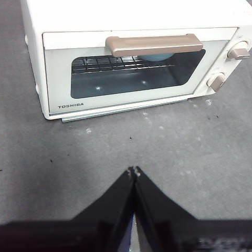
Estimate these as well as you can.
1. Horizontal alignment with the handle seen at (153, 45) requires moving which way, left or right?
right
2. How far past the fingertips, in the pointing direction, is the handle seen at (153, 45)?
0.219 m
